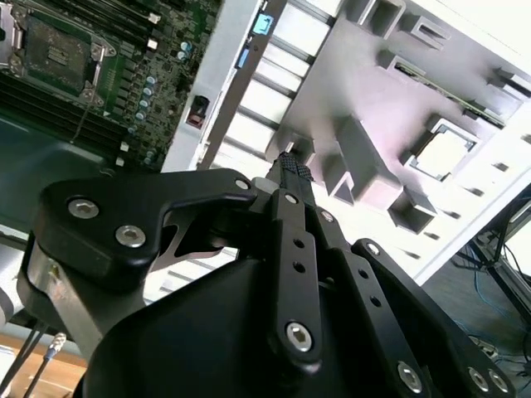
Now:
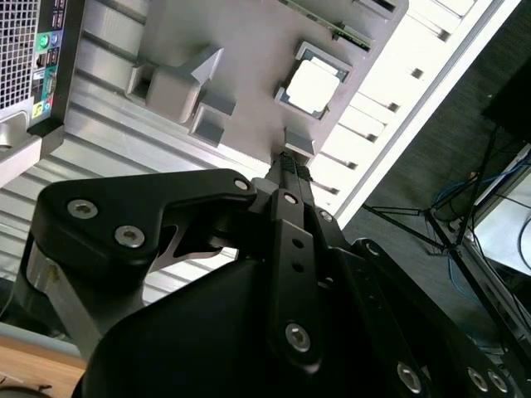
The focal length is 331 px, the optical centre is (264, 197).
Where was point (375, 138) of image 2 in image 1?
[482, 193]
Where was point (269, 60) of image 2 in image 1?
[401, 131]
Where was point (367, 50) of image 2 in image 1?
[501, 127]
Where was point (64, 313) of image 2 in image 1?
on the gripper
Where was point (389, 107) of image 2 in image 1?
[498, 167]
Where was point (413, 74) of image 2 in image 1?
[525, 139]
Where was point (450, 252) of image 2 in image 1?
[487, 269]
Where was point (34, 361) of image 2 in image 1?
hidden
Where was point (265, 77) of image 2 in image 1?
[395, 144]
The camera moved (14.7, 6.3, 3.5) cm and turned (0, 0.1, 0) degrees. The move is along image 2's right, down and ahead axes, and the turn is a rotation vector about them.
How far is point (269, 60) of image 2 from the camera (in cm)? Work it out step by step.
Same point in image 1: (401, 131)
Lens distortion: small
Without the rotation = (401, 131) rotated by (0, -0.1, 0) degrees = (400, 131)
Disparity in x = 400 - 269 = 131 px
Pixels from centre = 400 - 264 = 136 px
Depth = (focal length * move right - pixels from centre * move ahead) / disparity = (331 * 14.7 - 136 * 3.5) / 131 = (4865.7 - 476) / 131 = 4389.7 / 131 = 33.5 cm
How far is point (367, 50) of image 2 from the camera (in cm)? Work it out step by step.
Same point in image 1: (501, 127)
Lens distortion: small
Without the rotation = (501, 127) rotated by (0, -0.1, 0) degrees = (500, 127)
Disparity in x = 500 - 367 = 133 px
Pixels from centre = 500 - 264 = 236 px
Depth = (focal length * move right - pixels from centre * move ahead) / disparity = (331 * 14.7 - 236 * 3.5) / 133 = (4865.7 - 826) / 133 = 4039.7 / 133 = 30.4 cm
